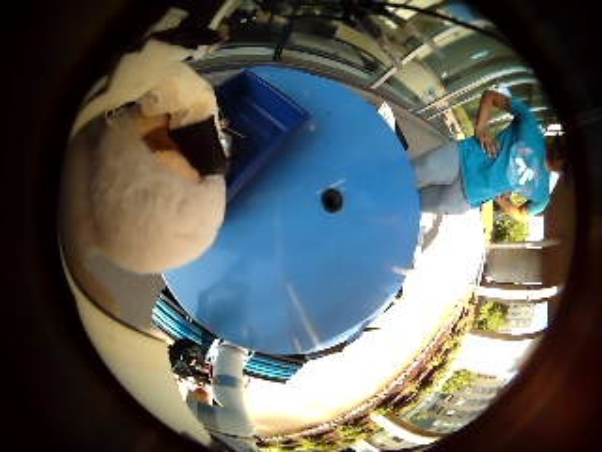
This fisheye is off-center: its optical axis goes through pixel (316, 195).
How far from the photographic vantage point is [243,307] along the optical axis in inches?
11.90

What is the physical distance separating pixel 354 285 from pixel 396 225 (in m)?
0.293

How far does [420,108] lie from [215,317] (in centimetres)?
346.9

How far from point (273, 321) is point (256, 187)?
37.5cm

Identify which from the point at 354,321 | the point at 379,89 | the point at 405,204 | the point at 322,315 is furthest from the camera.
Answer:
the point at 379,89

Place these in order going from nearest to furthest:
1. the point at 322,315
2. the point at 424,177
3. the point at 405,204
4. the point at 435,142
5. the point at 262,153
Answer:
the point at 262,153
the point at 322,315
the point at 405,204
the point at 424,177
the point at 435,142

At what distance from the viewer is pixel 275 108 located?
32.9 centimetres

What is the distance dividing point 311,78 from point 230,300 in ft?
2.624

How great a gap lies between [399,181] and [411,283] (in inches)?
78.01

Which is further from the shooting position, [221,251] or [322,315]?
[322,315]

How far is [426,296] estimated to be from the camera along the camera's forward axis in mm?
1912

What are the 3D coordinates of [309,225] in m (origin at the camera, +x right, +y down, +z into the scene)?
(-0.014, 0.047, 0.392)

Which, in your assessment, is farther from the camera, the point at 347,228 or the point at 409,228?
the point at 409,228

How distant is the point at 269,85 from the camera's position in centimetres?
27.8

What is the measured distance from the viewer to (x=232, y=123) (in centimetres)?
32.5

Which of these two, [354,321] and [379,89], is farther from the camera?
[379,89]

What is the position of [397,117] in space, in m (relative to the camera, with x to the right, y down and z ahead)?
(1.331, -1.443, 1.807)

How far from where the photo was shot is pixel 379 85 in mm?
1447

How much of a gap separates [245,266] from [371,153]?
56.8 centimetres

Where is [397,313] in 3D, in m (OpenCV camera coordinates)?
(1.157, 1.455, 1.486)

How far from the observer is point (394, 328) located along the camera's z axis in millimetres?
1479

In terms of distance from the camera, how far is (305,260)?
0.380 meters

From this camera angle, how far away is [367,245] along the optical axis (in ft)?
1.530
